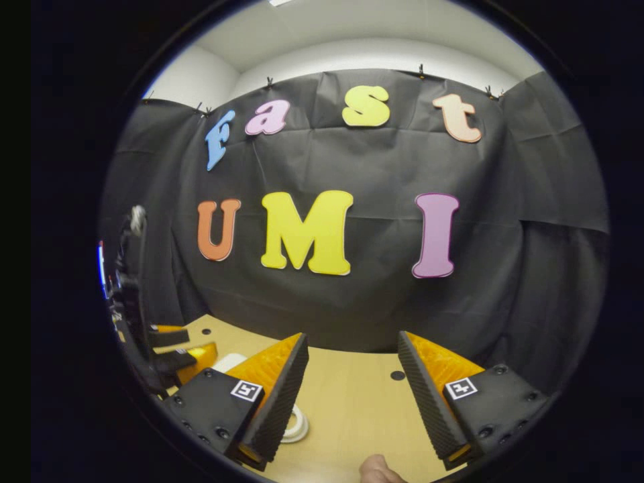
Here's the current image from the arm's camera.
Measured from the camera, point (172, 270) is 1.052 meters away.
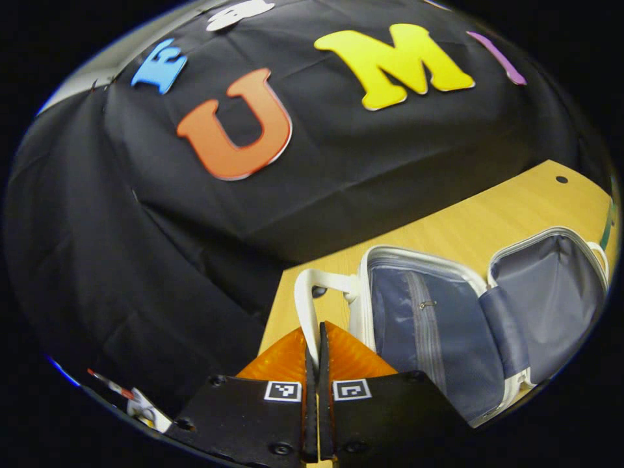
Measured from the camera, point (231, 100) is 0.384 meters away.
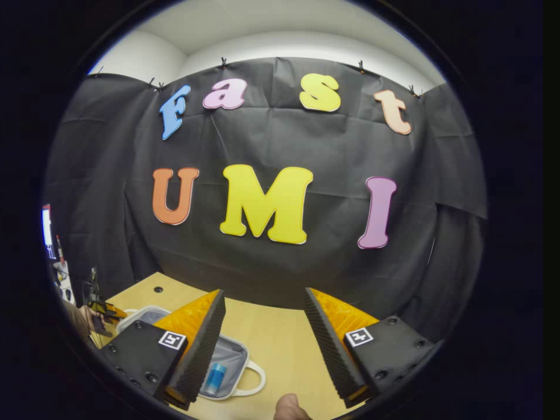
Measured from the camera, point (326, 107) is 0.693 meters away.
